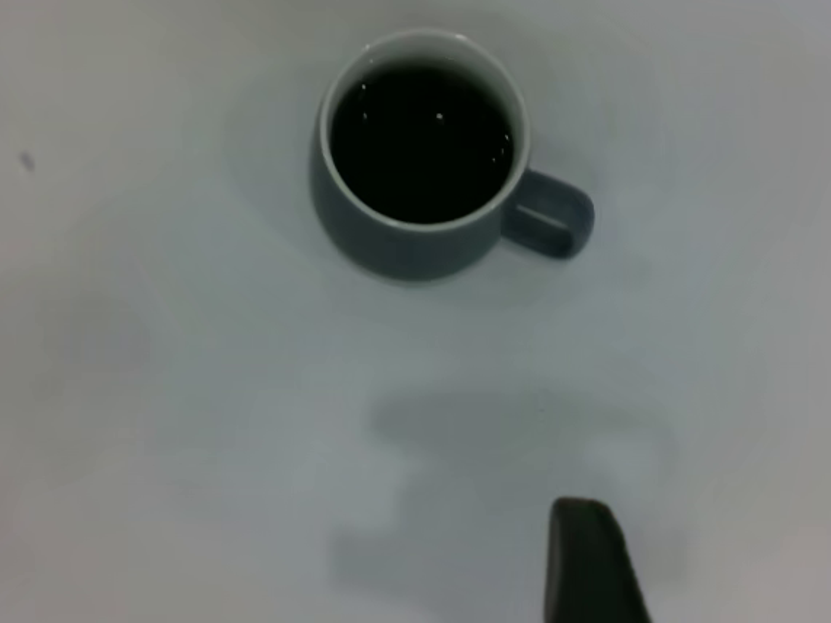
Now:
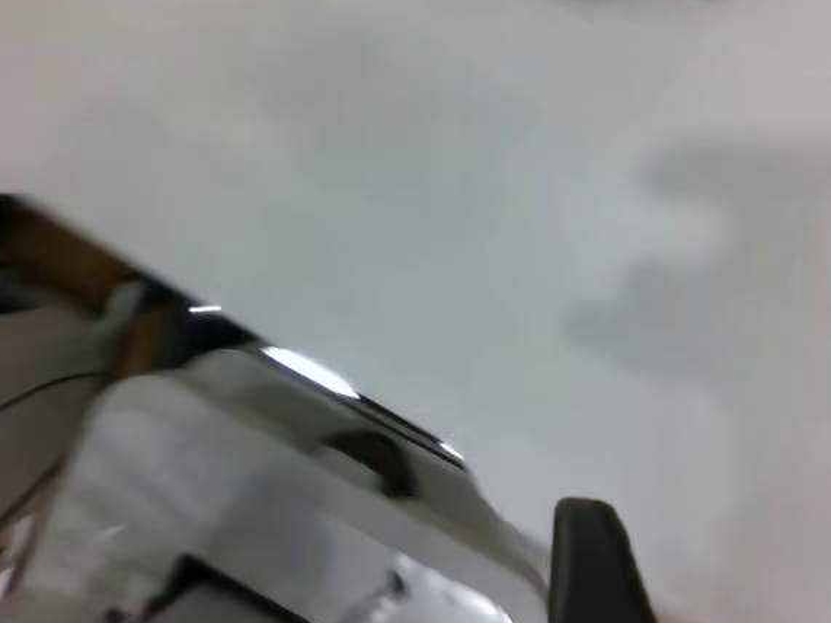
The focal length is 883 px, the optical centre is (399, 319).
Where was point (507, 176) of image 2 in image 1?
[19, 338]
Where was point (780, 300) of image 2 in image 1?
[341, 451]
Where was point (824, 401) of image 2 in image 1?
[401, 560]
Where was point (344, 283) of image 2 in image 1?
out of view
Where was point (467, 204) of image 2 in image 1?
out of view
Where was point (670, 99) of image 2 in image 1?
[200, 244]
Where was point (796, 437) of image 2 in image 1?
[378, 608]
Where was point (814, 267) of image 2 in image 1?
[369, 411]
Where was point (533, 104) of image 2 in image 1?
[46, 254]
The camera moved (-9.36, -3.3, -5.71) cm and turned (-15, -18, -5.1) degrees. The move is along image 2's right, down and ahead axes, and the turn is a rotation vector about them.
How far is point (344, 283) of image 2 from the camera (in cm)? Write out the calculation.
In image 1: out of view, so can't triangulate
Depth ≈ 51.0 cm
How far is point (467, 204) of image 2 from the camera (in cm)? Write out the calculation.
In image 1: out of view, so can't triangulate
Depth ≈ 48.9 cm
